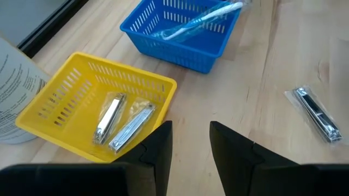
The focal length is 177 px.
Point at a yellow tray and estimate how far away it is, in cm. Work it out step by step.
Pixel: (44, 109)
Edge pixels: (74, 153), (116, 62)
Span in the image = √((116 − 74)² + (153 − 62)²) = 100 px
Actual span ≈ 11.5 cm
Distance from the camera = focal length × actual span / span in the image = 177 × 11.5 / 100 = 20.4 cm
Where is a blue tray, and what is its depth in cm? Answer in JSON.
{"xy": [162, 42], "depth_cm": 24.2}
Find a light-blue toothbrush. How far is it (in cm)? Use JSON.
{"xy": [201, 19], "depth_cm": 27.3}
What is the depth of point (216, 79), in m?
0.273
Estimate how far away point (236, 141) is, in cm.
7.5
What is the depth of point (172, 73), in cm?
28.3
